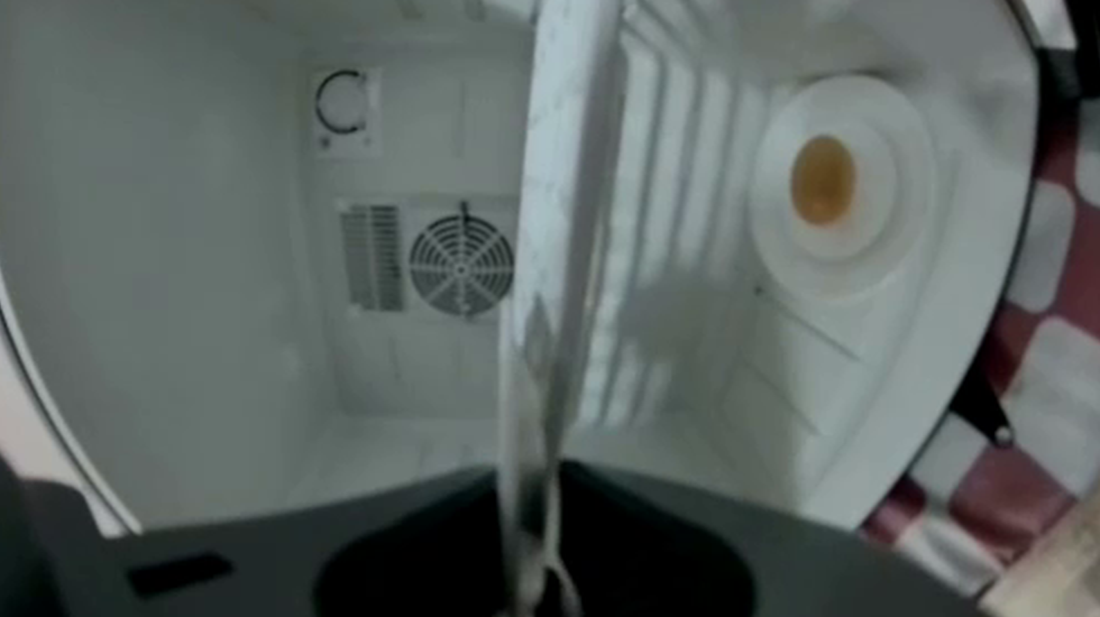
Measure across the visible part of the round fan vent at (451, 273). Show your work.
Real span: about 8.0 cm
Edge pixels: (426, 299), (497, 228)
Span in the image = sqrt((497 - 426)^2 + (299 - 228)^2) = 100 px
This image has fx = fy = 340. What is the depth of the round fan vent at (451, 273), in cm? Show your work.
Depth = focal length * real span / span in the image = 340 * 8.0 / 100 = 27.2 cm
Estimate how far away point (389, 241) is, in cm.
25.0
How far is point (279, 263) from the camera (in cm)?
21.4
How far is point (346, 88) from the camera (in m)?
0.20
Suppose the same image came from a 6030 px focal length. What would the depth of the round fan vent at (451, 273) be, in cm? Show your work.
Depth = focal length * real span / span in the image = 6030 * 8.0 / 100 = 482.4 cm
